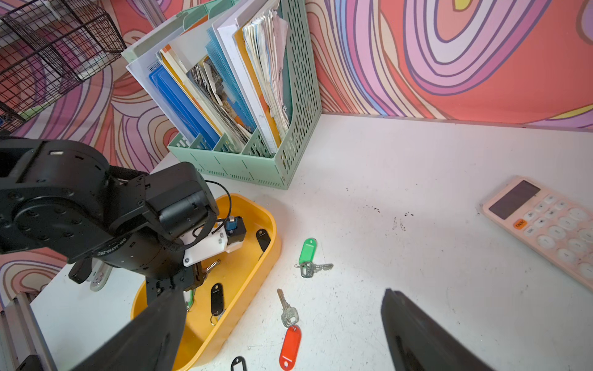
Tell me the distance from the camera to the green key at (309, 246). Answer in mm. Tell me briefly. About 363 mm from the camera.
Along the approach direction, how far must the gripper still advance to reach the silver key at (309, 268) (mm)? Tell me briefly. The silver key at (309, 268): 188 mm.
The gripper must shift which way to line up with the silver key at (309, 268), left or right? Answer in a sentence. That's right.
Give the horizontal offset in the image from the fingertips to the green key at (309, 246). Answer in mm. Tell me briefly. Estimate: 39 mm to the right.
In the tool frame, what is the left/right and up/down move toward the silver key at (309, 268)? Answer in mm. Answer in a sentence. Shift 37 mm to the right and 181 mm down.
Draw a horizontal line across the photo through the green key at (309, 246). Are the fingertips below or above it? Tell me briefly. The fingertips appear below the green key at (309, 246) in the photo.
